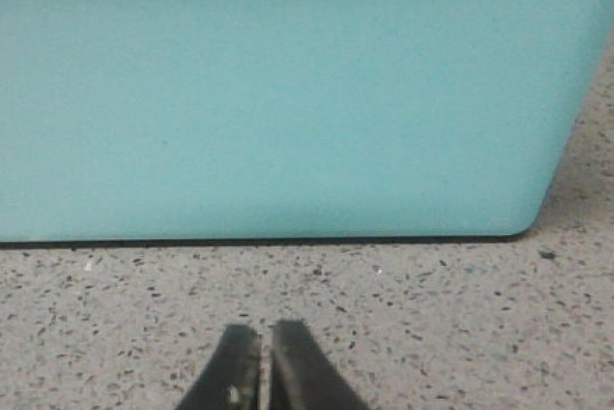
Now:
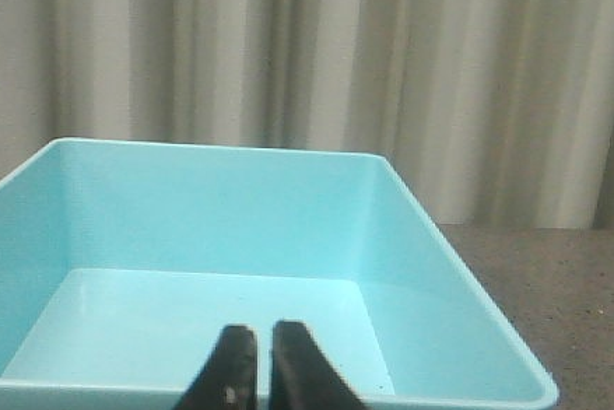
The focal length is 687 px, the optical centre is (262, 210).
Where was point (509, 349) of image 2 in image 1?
out of view
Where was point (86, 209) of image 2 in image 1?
out of view
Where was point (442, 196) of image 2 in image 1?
out of view
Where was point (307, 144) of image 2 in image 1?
out of view
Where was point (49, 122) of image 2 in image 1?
out of view
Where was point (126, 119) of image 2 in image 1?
out of view
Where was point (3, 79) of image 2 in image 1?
out of view
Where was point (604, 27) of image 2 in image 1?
out of view
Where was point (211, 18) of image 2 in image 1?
out of view
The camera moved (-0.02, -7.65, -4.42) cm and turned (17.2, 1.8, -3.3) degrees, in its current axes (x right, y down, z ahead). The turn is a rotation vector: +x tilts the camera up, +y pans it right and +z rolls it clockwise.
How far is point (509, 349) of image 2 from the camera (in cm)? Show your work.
In image 1: out of view, so can't triangulate
Estimated depth ~ 24.3 cm
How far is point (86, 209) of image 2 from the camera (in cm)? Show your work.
In image 1: out of view, so can't triangulate
Estimated depth ~ 50.2 cm
